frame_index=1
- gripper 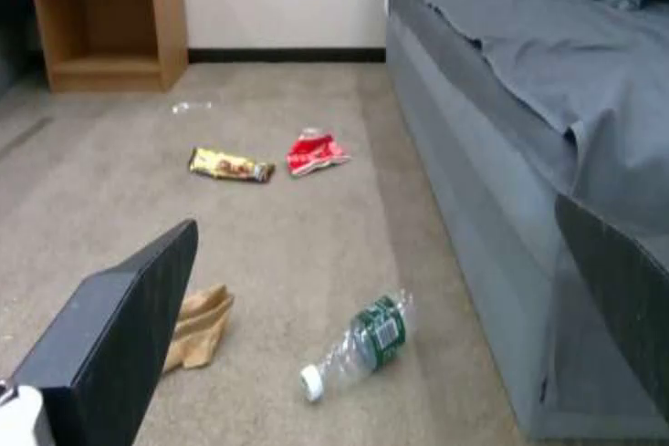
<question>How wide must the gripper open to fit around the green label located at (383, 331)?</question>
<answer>0.052 meters</answer>
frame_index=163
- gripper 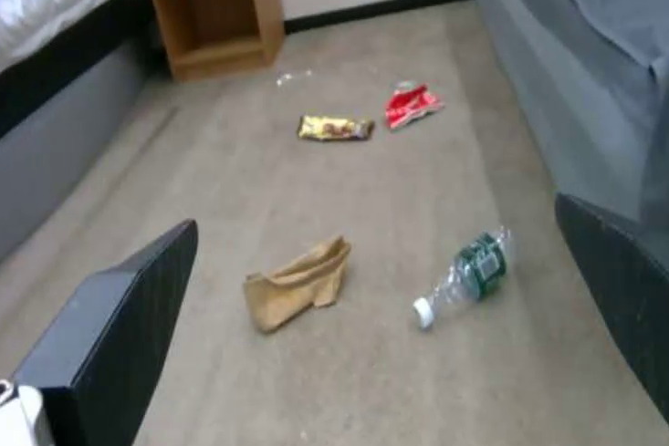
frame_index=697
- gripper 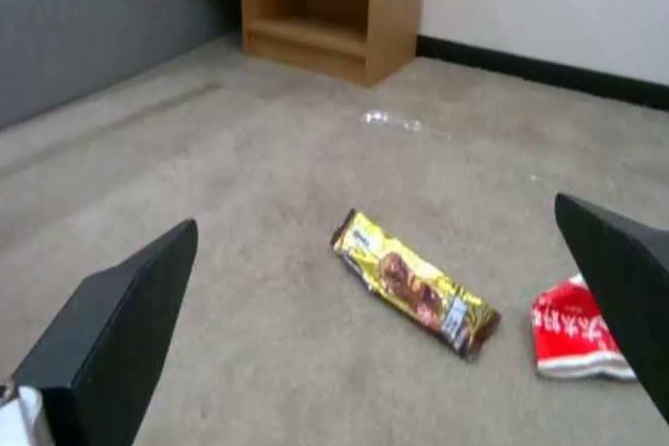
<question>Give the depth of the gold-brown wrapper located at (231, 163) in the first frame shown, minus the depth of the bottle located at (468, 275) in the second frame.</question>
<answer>0.427 meters</answer>
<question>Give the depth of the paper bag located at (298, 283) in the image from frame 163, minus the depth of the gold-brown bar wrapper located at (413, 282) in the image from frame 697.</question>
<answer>0.234 meters</answer>
